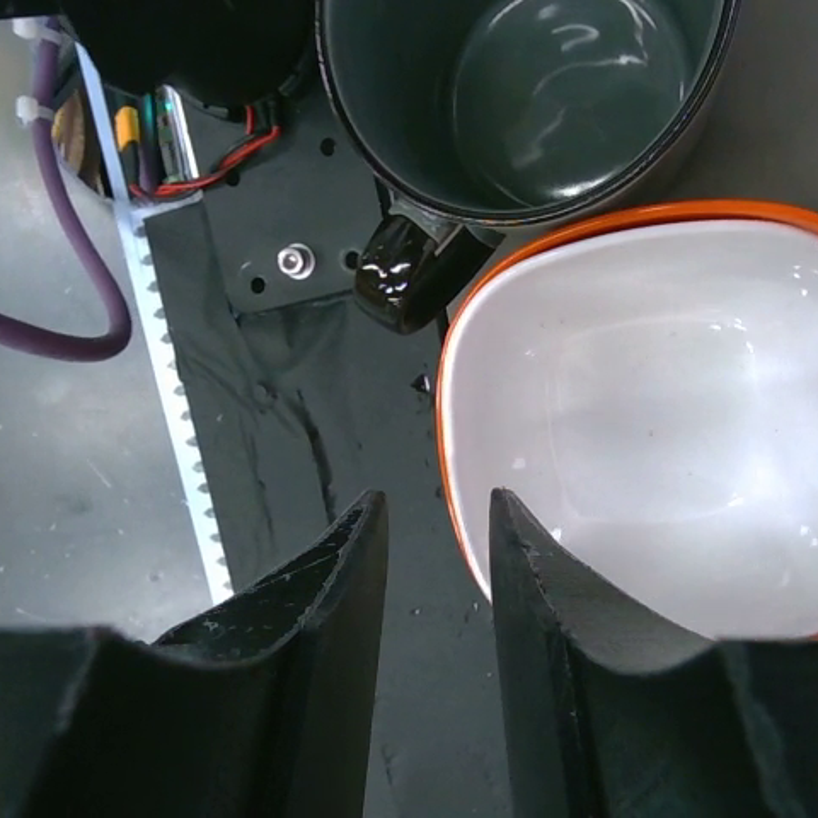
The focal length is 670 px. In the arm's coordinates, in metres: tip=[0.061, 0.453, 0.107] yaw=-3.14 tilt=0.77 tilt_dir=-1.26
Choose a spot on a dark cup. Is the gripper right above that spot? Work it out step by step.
Dark cup: at (510, 115)
Where the gripper would land: (460, 484)
Gap right in the picture ≈ -0.003 m
Gap up in the picture ≈ 0.107 m
Picture right, in the arm's axes = (cos(yaw), sin(yaw)) = (cos(-3.14), sin(-3.14)) = (-1.000, -0.002)
Picture up, in the arm's axes = (-sin(yaw), cos(yaw)) = (0.002, -1.000)
Move = gap right × picture right + gap up × picture up = -0.003 × (-1.000, -0.002) + 0.107 × (0.002, -1.000) = (0.003, -0.107) m
Goal = tip + move = (0.061, 0.453) + (0.003, -0.107) = (0.064, 0.346) m
Distance to move = √(0.003² + (-0.107)²) = 0.107 m
Lined up (within 0.02 m)? 0.107 ≥ 0.02, so no
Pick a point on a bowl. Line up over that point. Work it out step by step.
Bowl: at (699, 382)
Where the gripper would land: (460, 484)
Gap right in the picture ≈ 0.057 m
Gap up in the picture ≈ 0.025 m
Picture right, in the arm's axes = (cos(yaw), sin(yaw)) = (cos(-3.14), sin(-3.14)) = (-1.000, -0.002)
Picture up, in the arm's axes = (-sin(yaw), cos(yaw)) = (0.002, -1.000)
Move = gap right × picture right + gap up × picture up = 0.057 × (-1.000, -0.002) + 0.025 × (0.002, -1.000) = (-0.057, -0.025) m
Goal = tip + move = (0.061, 0.453) + (-0.057, -0.025) = (0.004, 0.428) m
Distance to move = √((-0.057)² + (-0.025)²) = 0.062 m
Lined up to begin with (within 0.02 m)? 0.062 ≥ 0.02, so no
